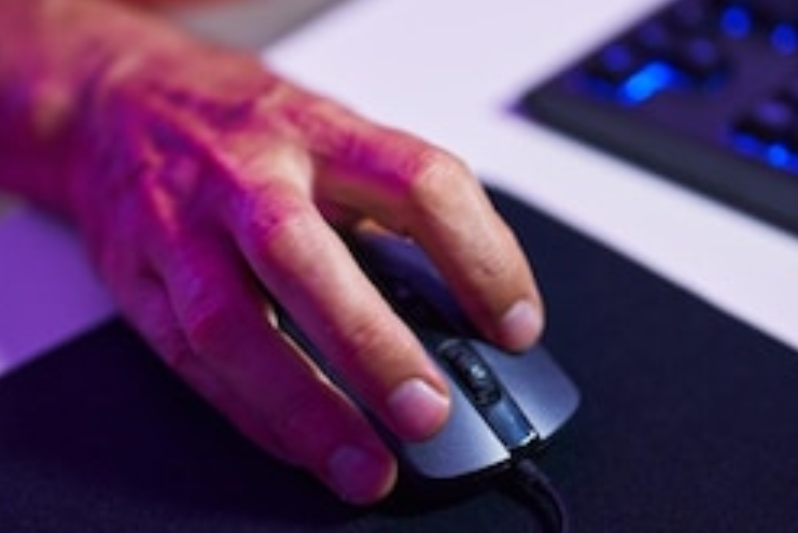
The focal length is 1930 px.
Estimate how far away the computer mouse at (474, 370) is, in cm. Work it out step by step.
Edges: (342, 234), (568, 425)
Physical size ≈ 9.1 cm
Apparent size = √((568 - 342)² + (425 - 234)²) = 296 px
Distance = focal length × physical size / apparent size = 1930 × 9.1 / 296 = 59.3 cm
